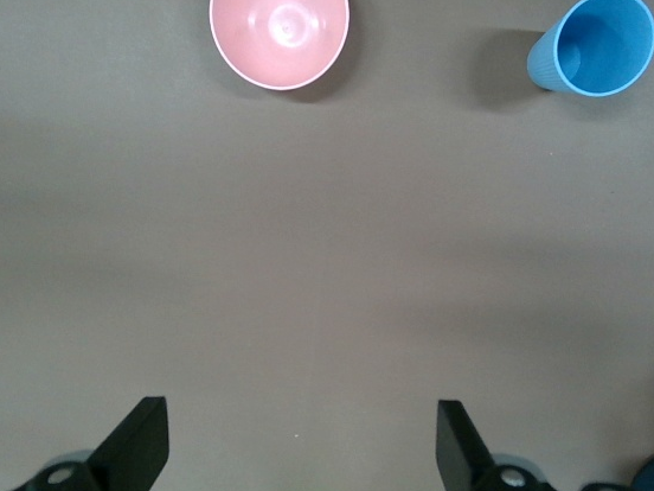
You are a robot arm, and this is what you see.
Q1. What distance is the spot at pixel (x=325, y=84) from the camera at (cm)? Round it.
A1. Approximately 50cm.

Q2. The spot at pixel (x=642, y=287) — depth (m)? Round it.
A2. Approximately 0.53m.

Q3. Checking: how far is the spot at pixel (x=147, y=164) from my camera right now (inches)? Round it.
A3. Approximately 21in.

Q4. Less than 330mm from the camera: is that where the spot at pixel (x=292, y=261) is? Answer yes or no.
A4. No.

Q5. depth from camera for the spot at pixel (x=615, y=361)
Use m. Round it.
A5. Approximately 0.56m.

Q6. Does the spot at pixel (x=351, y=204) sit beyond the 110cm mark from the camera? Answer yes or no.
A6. No.

